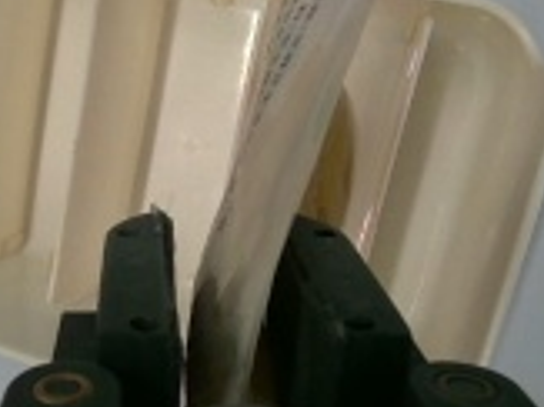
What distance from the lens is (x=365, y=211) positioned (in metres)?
0.278

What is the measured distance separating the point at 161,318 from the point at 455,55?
229 millimetres

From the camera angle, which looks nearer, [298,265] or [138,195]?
[298,265]

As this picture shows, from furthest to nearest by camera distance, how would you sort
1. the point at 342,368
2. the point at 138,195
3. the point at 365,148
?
the point at 138,195
the point at 365,148
the point at 342,368

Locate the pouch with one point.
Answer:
(305,118)

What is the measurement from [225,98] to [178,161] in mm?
33

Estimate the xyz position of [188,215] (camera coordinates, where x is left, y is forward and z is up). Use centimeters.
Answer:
(3.7, 31.2, -0.5)

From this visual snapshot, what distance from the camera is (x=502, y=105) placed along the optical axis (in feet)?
0.930

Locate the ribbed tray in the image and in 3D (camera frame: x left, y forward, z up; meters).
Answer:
(21, 118), at (0.108, 0.301, 0.037)

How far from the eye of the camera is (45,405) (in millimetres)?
67

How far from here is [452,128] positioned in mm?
292

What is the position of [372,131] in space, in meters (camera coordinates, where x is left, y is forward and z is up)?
(-0.036, 0.284, 0.027)

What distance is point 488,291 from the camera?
234mm

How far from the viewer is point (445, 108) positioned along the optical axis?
290mm

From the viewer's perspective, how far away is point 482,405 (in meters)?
0.074

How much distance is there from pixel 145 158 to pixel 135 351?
238 millimetres

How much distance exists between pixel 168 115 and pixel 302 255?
21.8 centimetres

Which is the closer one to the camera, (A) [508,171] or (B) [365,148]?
(A) [508,171]

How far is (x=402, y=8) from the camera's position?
0.838 feet
